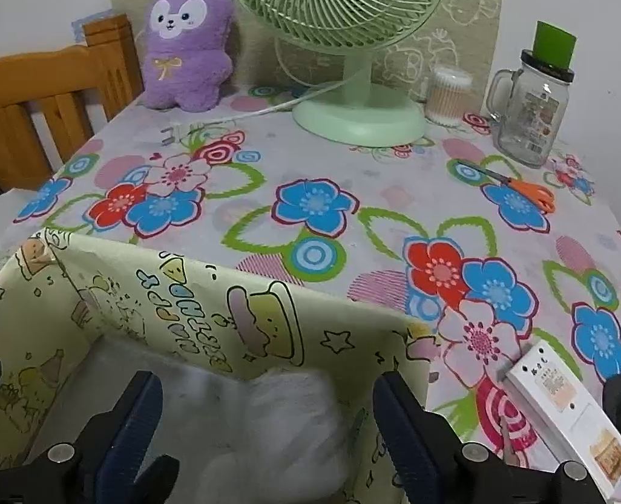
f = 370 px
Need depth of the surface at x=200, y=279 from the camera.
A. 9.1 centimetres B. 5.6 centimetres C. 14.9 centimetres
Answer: C.
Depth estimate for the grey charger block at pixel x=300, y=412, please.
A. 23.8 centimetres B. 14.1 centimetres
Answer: B.
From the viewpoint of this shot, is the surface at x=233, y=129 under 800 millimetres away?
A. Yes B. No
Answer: A.
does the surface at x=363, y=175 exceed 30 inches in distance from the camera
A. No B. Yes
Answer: A.
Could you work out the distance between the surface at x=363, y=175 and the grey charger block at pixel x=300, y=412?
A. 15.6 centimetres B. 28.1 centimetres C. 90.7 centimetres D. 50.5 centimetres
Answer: B.
